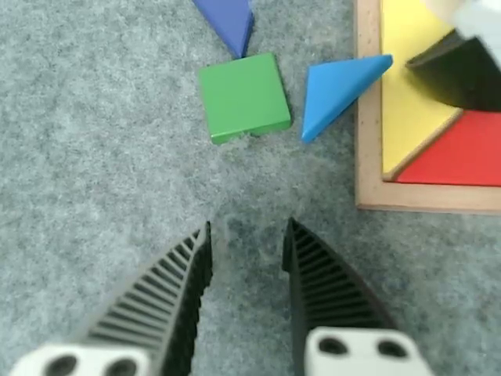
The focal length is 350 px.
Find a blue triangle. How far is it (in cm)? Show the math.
Position in the image: (337, 82)
Opposite edges: (316, 65), (351, 102)
Size in the image = sqrt((351 - 316)^2 + (102 - 65)^2) = 51 px
Actual size ≈ 2.2 cm
Distance = focal length * actual size / size in the image = 350 * 2.2 / 51 = 15.1 cm
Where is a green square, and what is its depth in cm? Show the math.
Position in the image: (243, 90)
Opposite edges: (204, 107), (283, 89)
Size in the image = sqrt((283 - 204)^2 + (107 - 89)^2) = 81 px
Actual size ≈ 3.5 cm
Distance = focal length * actual size / size in the image = 350 * 3.5 / 81 = 15.1 cm
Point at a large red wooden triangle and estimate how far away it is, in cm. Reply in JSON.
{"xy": [463, 157], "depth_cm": 14.2}
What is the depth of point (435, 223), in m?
0.146
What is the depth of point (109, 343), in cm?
7.9
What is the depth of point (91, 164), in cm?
16.5
